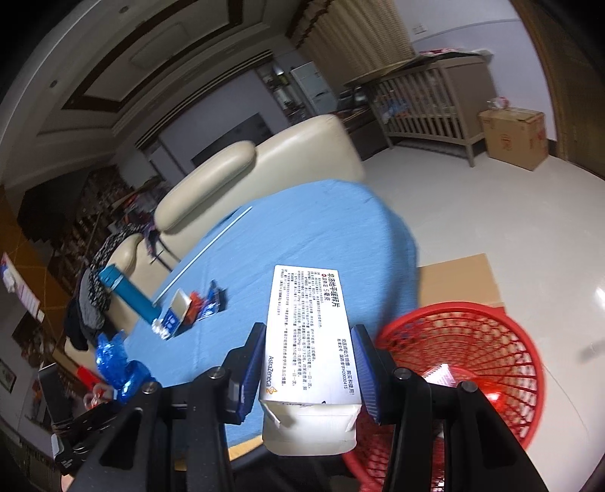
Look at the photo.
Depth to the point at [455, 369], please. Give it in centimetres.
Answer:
About 28.4 cm
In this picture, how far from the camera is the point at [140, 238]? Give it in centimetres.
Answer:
About 96.8 cm
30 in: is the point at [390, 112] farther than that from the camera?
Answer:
Yes
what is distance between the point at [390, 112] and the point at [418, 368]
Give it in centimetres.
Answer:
About 239.7 cm
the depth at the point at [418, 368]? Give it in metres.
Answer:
About 0.309 m
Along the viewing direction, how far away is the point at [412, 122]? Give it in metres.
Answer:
About 1.673 m
